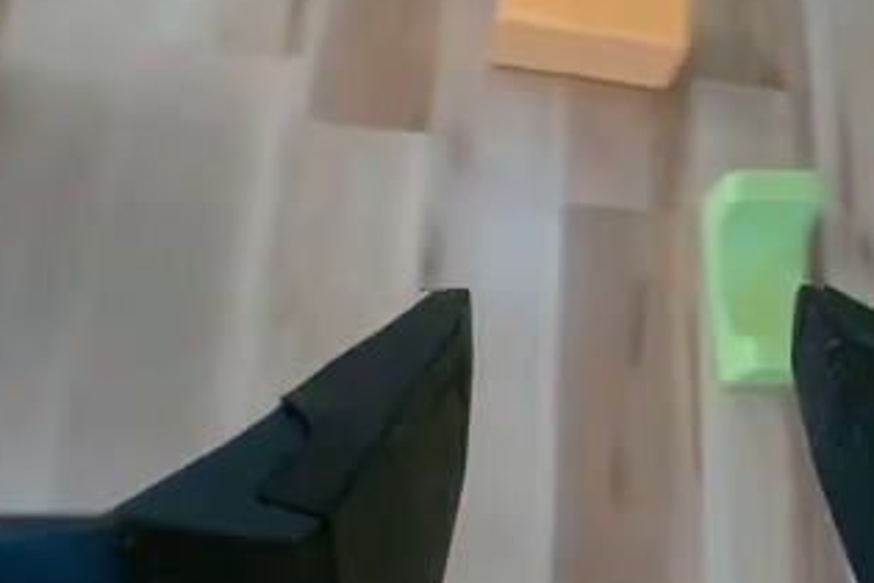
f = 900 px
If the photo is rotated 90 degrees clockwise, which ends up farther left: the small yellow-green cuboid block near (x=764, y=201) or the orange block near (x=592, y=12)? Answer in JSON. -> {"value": "the small yellow-green cuboid block"}
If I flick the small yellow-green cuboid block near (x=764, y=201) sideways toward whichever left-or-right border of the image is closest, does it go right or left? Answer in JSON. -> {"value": "right"}
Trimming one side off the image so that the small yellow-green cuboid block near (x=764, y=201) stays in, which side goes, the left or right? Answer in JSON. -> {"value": "left"}
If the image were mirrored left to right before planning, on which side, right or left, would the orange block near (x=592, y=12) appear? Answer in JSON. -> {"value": "left"}
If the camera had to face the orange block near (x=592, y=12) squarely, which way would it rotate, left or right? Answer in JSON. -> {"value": "right"}
